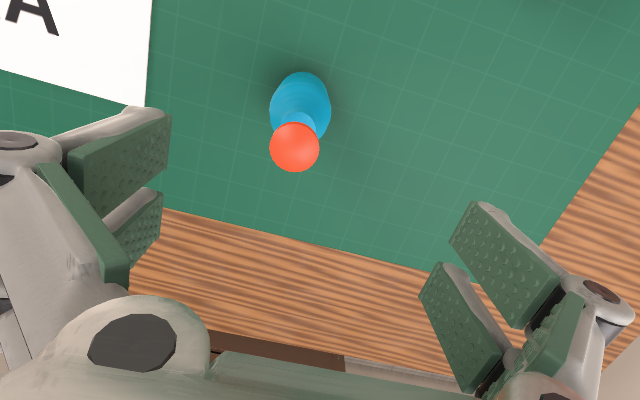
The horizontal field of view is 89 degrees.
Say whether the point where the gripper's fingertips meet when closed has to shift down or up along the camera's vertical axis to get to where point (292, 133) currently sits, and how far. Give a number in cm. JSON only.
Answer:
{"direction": "up", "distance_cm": 5.3}

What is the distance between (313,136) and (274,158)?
0.107 feet

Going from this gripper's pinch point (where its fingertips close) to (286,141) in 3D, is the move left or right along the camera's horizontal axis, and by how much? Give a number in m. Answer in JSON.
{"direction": "left", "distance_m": 0.021}

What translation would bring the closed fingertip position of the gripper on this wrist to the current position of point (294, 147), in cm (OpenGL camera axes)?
(-1.5, 4.4, -10.1)

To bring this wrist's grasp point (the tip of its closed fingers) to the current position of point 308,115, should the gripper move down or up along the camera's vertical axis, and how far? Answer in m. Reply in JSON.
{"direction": "up", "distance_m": 0.080}

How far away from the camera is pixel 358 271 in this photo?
575 millimetres

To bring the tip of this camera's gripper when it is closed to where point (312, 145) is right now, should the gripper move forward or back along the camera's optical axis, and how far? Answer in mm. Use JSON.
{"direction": "forward", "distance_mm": 105}

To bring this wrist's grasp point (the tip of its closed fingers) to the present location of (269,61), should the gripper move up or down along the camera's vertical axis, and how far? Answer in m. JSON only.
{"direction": "up", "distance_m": 0.185}

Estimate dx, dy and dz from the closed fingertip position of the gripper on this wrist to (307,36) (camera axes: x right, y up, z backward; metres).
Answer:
(-0.013, 0.211, -0.279)

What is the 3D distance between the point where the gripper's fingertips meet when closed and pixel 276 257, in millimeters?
445

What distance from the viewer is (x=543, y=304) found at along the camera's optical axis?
0.312 feet

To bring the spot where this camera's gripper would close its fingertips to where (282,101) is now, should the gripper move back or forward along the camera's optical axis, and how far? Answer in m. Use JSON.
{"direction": "forward", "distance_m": 0.188}

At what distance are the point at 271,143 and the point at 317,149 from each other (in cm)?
3.3

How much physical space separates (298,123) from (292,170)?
1.36 inches

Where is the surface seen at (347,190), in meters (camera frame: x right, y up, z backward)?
(0.042, 0.015, -0.502)

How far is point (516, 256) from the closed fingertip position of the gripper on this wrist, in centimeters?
7.0

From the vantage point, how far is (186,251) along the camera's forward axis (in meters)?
0.549

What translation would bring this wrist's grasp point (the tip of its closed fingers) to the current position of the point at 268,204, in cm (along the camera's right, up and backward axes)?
(-7.7, 0.0, -38.0)

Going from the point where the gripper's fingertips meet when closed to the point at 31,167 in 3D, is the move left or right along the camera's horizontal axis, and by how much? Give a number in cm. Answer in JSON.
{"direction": "left", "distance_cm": 5.1}

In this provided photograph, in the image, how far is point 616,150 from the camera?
0.487 metres
